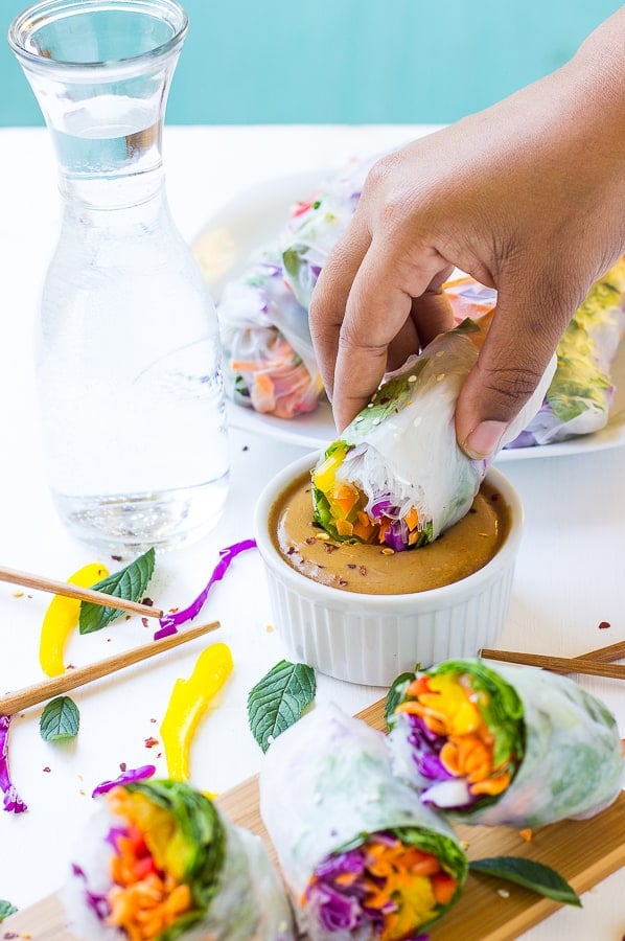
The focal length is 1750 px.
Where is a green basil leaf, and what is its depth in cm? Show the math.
Position in the image: (529, 876)
Endpoints: (475, 859), (580, 899)
Apparent size = √((580 - 475)² + (899 - 859)²) = 112 px
Physical size ≈ 3.3 cm
Distance = focal length · physical size / apparent size = 1750 · 3.3 / 112 = 51.6 cm
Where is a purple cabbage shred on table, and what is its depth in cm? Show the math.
Position in the image: (201, 598)
Endpoints: (159, 639), (248, 540)
Apparent size = √((248 - 159)² + (639 - 540)²) = 133 px
Physical size ≈ 4.9 cm
Distance = focal length · physical size / apparent size = 1750 · 4.9 / 133 = 64.5 cm
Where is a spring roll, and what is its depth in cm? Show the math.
Position in the image: (410, 451)
Endpoints: (347, 538), (489, 319)
Apparent size = √((489 - 347)² + (538 - 319)²) = 261 px
Physical size ≈ 9.0 cm
Distance = focal length · physical size / apparent size = 1750 · 9.0 / 261 = 60.3 cm
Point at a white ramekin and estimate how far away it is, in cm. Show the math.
Position in the image: (385, 617)
Endpoints: (272, 602), (506, 609)
Apparent size = √((506 - 272)² + (609 - 602)²) = 234 px
Physical size ≈ 8.0 cm
Distance = focal length · physical size / apparent size = 1750 · 8.0 / 234 = 59.8 cm
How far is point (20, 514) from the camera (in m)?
0.709
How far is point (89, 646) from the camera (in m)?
0.638
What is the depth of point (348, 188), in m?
0.765
